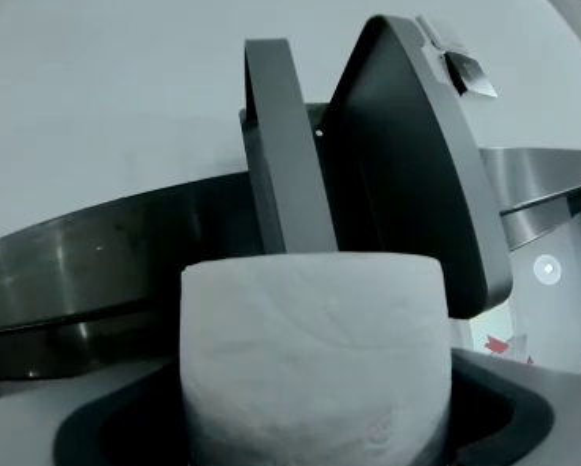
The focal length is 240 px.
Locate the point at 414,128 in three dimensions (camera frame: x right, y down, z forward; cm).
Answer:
(6.4, -5.5, 10.9)

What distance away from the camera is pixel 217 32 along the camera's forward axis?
0.239 m

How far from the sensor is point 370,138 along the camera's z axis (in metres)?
0.147

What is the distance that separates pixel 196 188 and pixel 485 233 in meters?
0.163

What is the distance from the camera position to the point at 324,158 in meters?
0.170

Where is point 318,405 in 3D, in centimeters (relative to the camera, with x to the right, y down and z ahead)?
(0.6, 4.5, 5.4)

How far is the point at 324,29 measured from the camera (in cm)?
26.3

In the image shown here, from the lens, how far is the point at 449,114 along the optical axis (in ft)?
0.305

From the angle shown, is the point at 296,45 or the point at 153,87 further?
the point at 296,45

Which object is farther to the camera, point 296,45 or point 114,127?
point 296,45

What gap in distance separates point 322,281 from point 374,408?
3.8cm

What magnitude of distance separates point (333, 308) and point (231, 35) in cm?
32.9

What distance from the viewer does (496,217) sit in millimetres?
82

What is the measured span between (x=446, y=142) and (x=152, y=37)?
344mm

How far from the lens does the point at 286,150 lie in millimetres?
99

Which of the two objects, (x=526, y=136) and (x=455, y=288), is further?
(x=526, y=136)

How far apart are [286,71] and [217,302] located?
0.360 ft

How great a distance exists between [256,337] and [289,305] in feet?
0.040

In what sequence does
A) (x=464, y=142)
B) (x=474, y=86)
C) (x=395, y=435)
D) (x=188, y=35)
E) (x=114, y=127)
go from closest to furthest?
(x=395, y=435), (x=464, y=142), (x=114, y=127), (x=188, y=35), (x=474, y=86)

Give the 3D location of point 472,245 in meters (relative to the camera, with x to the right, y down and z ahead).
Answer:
(0.076, 0.005, 0.083)

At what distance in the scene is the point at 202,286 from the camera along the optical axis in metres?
0.066

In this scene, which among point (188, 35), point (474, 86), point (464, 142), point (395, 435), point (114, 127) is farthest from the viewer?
point (474, 86)

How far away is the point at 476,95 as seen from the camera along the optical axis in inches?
11.64
